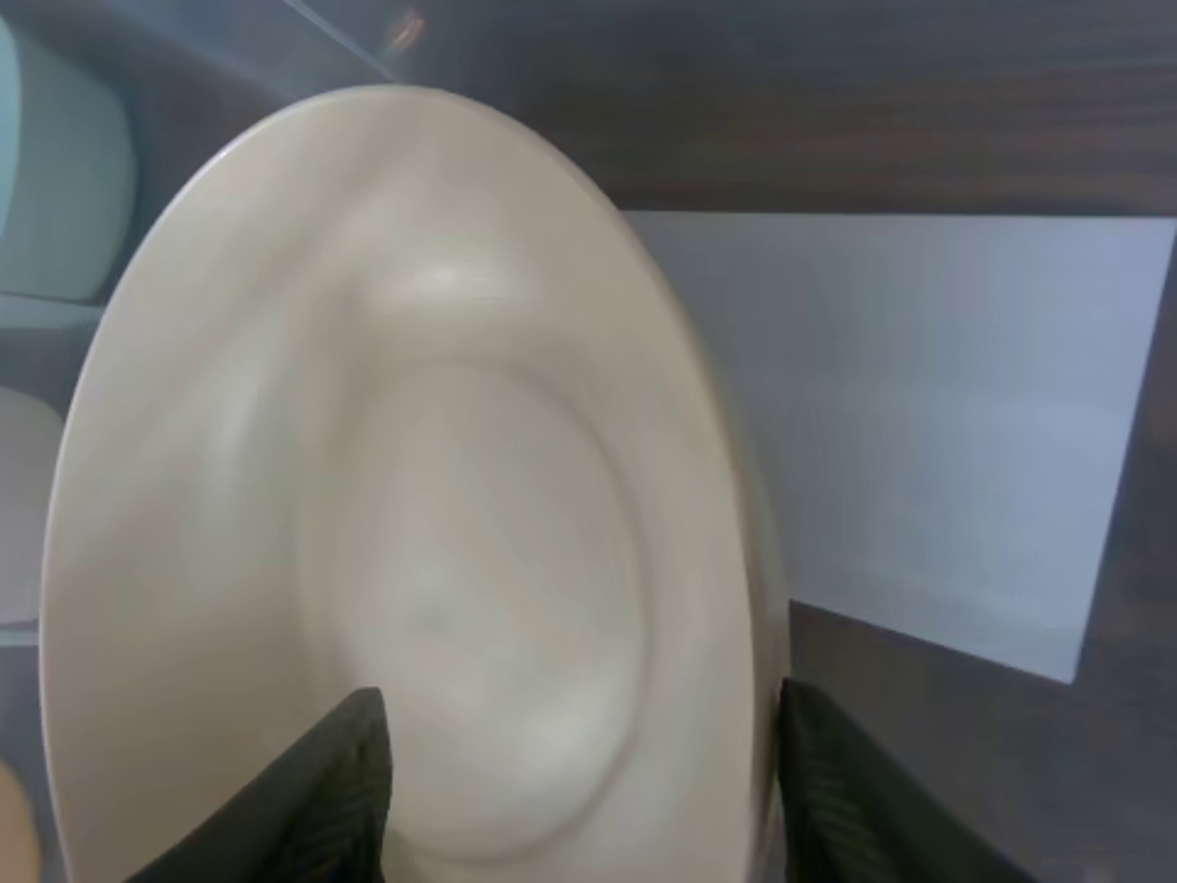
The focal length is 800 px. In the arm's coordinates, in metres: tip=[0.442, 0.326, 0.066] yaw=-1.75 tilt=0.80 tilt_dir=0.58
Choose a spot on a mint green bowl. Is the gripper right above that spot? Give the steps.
Mint green bowl: at (18, 158)
Spot straight below the gripper: (776, 657)
Offset right in the picture ≈ -0.253 m
Offset up in the picture ≈ 0.152 m
Picture right, in the arm's axes = (cos(yaw), sin(yaw)) = (cos(-1.75), sin(-1.75)) = (-0.178, -0.984)
Picture up, in the arm's axes = (-sin(yaw), cos(yaw)) = (0.984, -0.178)
Move = offset right × picture right + offset up × picture up = -0.253 × (-0.178, -0.984) + 0.152 × (0.984, -0.178) = (0.195, 0.222) m
Target = tip + move = (0.442, 0.326) + (0.195, 0.222) = (0.637, 0.548) m
Length of the move = √(0.195² + 0.222²) = 0.295 m
Lined up (within 0.02 m)? 0.295 ≥ 0.02, so no
